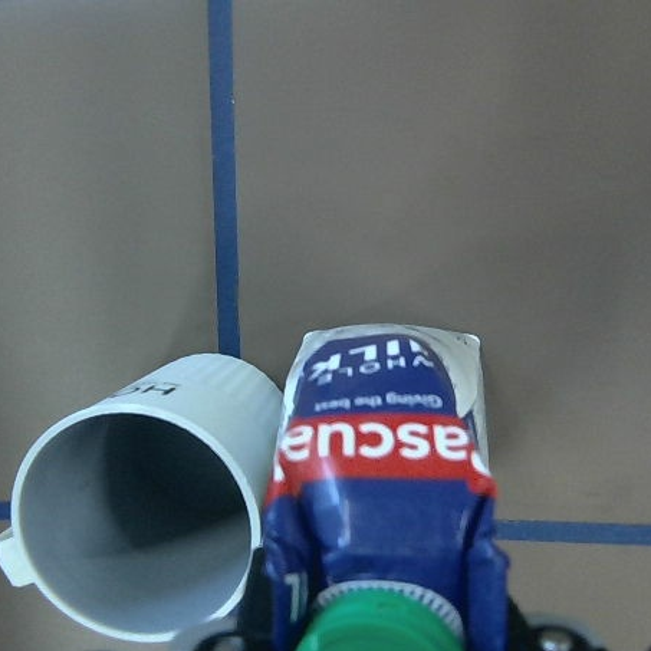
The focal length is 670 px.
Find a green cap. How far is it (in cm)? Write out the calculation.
Location: (375, 638)
Edge pixels: (302, 639), (457, 639)
Size in the image = 457 - 302 = 155 px
Real size ≈ 2.9 cm
Depth = focal length × real size / size in the image = 670 × 2.9 / 155 = 12.5 cm
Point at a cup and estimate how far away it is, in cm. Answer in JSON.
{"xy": [135, 532], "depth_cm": 28.2}
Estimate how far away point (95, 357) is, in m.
0.31
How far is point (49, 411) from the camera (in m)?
0.32
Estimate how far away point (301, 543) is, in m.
0.14
